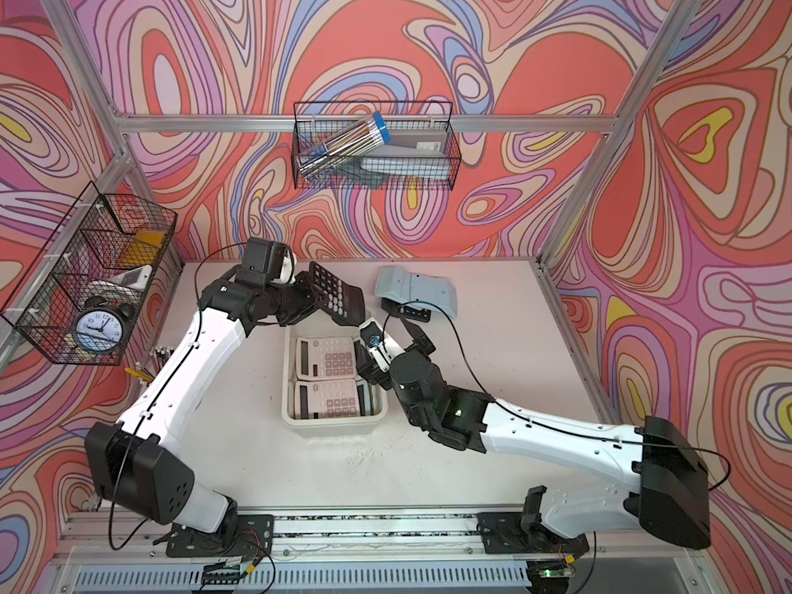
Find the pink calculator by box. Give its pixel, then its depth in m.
(314, 399), 0.886 m
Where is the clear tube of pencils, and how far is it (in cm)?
(359, 139), 79.9 cm
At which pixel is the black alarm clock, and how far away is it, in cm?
(101, 327), 68.7 cm
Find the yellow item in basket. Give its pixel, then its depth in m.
(142, 250), 0.796 m
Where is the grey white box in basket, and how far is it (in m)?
(408, 152), 0.899 m
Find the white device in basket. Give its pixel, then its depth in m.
(138, 278), 0.741 m
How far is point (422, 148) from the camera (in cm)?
90.2
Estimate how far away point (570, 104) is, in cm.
91.2
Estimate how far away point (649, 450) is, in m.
0.43
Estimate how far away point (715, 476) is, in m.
0.69
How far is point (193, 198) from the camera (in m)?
1.09
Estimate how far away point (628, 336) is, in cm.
90.1
